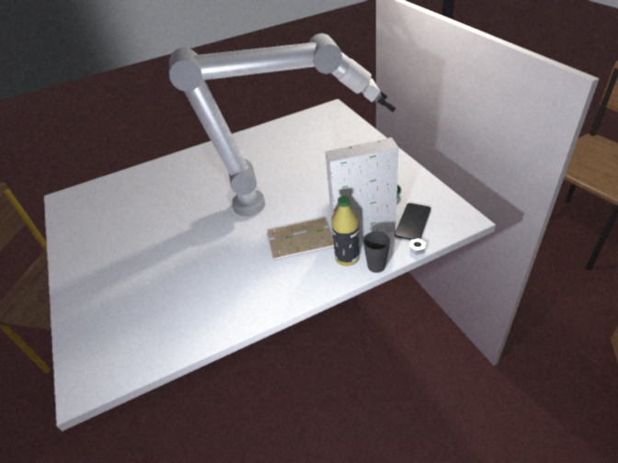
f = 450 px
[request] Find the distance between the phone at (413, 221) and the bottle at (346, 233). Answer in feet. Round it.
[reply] 1 ft.
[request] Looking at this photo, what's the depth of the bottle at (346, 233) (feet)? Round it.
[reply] 4 ft.
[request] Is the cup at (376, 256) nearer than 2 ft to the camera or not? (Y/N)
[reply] N.
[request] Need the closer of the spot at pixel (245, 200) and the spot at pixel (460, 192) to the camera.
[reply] The spot at pixel (245, 200).
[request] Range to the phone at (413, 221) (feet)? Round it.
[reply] 4 ft.
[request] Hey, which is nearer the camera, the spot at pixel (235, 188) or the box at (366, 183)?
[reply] The box at (366, 183).
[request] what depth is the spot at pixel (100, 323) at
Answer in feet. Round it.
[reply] 4 ft.
